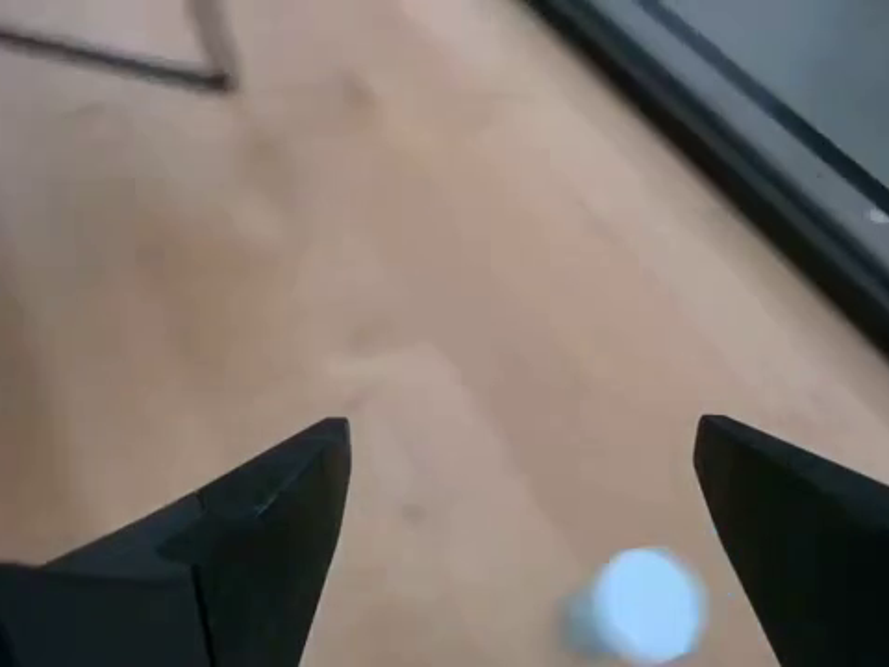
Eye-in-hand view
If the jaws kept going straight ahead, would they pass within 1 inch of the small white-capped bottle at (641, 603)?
no
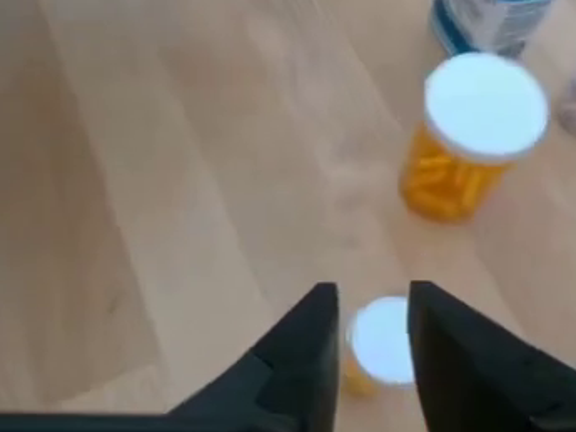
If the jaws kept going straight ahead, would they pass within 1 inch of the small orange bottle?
no
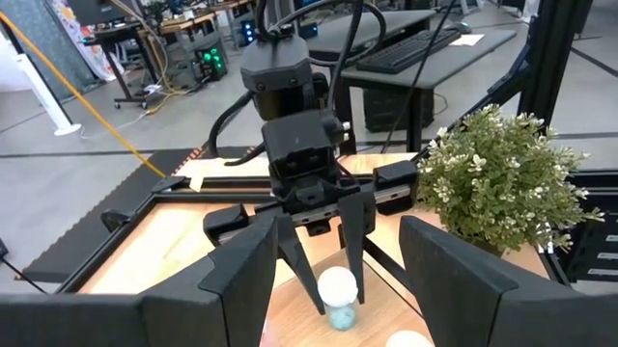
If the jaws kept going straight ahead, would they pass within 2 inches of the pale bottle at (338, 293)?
no
